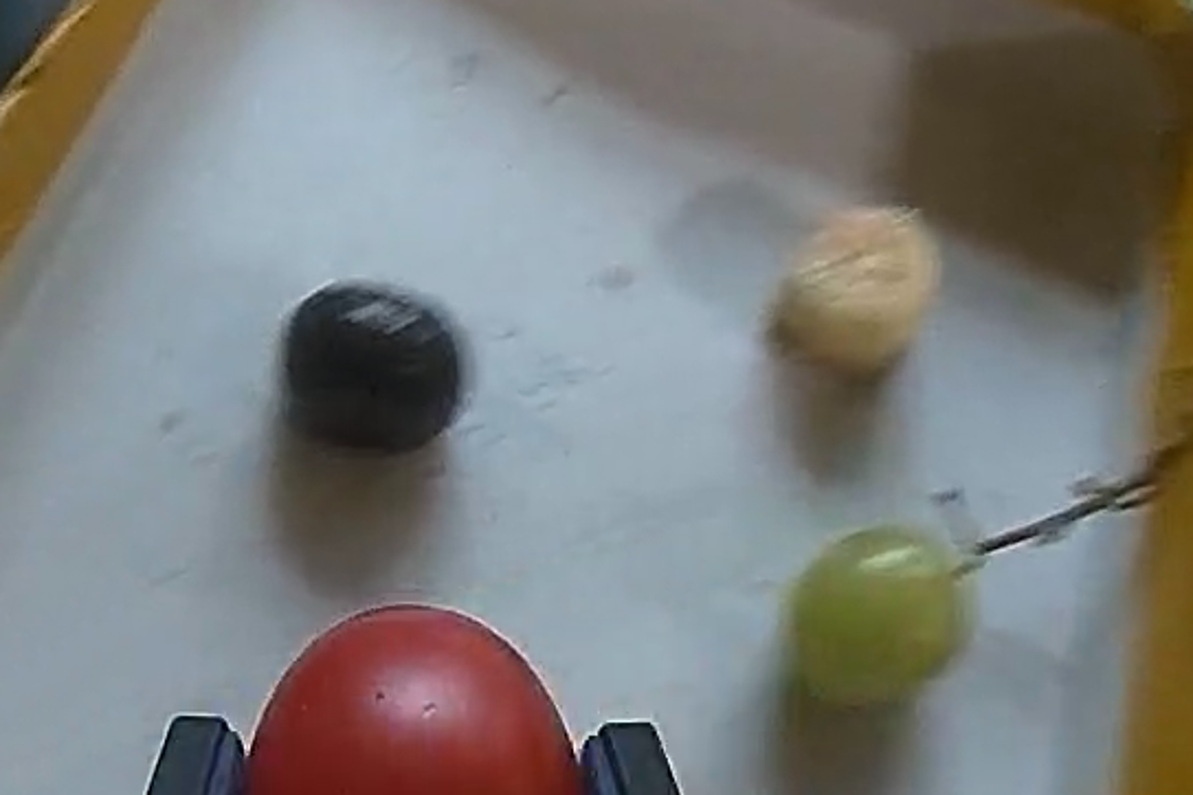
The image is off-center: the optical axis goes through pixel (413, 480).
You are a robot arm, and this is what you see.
Where would the green grape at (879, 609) be in the camera's coordinate system (x right, y down, z forward)? Give x, y, z in centimetres.
Answer: (6.6, 2.3, 18.1)
